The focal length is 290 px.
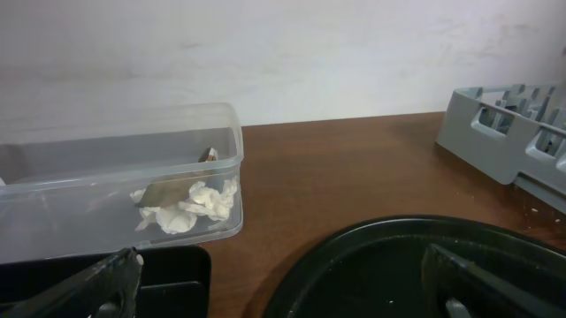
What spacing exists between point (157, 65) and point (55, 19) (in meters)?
0.165

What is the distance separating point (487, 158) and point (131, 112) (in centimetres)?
65.0

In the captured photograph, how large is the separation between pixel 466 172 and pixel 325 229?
0.920 ft

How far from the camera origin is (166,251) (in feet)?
0.892

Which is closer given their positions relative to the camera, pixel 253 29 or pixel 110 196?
pixel 110 196

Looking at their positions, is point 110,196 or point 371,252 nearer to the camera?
point 110,196

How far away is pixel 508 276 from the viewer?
28.8 centimetres

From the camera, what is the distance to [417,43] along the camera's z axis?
2.002ft

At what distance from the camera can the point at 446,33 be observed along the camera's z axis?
24.03 inches

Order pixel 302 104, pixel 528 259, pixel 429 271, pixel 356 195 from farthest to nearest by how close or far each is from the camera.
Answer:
pixel 302 104, pixel 356 195, pixel 528 259, pixel 429 271

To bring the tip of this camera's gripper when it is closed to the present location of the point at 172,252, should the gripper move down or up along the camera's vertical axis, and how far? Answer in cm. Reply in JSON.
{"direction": "down", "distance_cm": 5.4}

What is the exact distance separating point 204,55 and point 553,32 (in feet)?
2.572

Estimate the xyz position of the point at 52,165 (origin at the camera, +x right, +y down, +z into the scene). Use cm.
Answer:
(-36.5, 0.8, 44.9)

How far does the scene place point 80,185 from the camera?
0.260 metres

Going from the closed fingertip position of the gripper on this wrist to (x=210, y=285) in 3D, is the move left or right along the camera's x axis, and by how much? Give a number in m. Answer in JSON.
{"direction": "left", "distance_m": 0.071}

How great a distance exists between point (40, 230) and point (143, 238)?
96mm

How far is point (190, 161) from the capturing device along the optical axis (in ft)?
1.564

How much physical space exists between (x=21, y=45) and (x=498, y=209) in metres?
0.779

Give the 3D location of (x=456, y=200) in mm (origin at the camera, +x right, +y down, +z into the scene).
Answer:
(244, 56, 403)

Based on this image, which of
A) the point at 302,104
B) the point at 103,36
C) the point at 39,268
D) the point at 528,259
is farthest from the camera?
the point at 302,104

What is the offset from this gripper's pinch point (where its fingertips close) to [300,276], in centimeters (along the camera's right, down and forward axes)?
(1.7, 7.9, 18.3)

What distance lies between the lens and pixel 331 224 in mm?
361

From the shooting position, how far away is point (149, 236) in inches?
12.44

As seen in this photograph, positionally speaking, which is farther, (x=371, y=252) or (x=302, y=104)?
(x=302, y=104)

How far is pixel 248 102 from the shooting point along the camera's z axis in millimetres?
603

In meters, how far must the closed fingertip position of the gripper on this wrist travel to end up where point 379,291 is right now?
0.222

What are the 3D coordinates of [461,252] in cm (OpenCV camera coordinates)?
(19.6, 10.2, 31.5)
